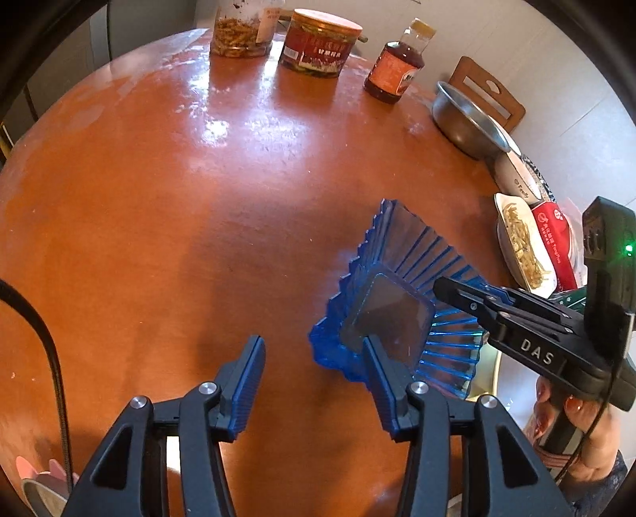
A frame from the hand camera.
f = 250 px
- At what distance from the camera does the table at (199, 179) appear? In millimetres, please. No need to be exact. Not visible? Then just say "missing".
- Approx. 161 mm
